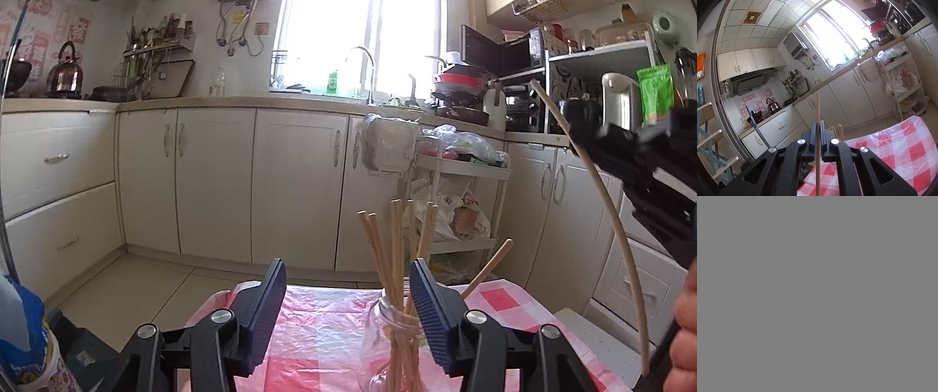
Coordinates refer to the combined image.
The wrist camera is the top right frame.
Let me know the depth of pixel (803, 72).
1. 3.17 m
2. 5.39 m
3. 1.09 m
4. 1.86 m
4. 1.86 m
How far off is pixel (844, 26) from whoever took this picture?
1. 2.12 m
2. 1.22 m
2. 1.22 m
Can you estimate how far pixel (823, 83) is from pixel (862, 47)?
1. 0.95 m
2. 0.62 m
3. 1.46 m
1. 0.95 m
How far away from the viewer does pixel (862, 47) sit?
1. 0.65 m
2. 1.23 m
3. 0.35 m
2. 1.23 m
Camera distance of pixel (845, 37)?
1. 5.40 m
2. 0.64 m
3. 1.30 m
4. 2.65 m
3. 1.30 m
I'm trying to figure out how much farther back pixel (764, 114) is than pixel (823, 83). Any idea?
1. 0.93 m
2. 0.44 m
2. 0.44 m
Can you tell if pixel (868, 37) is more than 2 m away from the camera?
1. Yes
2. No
2. No
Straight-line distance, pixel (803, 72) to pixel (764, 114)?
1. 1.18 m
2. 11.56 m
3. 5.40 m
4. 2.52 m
1. 1.18 m
